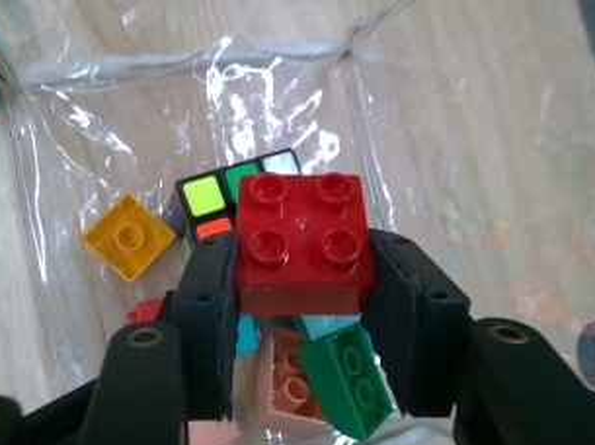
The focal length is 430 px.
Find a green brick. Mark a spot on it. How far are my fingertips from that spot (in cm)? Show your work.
Where the fingertips would meet: pixel (300, 259), depth ~ 11.2 cm
Green brick: pixel (350, 375), depth ~ 20.1 cm
Forward = object depth - fingertip depth = 20.1 - 11.2 = 8.9 cm
Right of the fingertips ~ 3.1 cm
Down from the fingertips ~ 6.0 cm
Distance = sqrt(forward**2 + right**2 + down**2) = sqrt(8.9**2 + 3.1**2 + 6.0**2) = 11.2 cm
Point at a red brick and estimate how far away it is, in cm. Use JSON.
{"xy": [303, 239], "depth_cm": 10.1}
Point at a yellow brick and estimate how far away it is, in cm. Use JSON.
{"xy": [127, 235], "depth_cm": 20.3}
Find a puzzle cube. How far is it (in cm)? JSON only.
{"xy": [209, 200], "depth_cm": 17.6}
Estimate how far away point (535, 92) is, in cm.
31.0
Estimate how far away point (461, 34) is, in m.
0.299
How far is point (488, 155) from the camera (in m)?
0.291
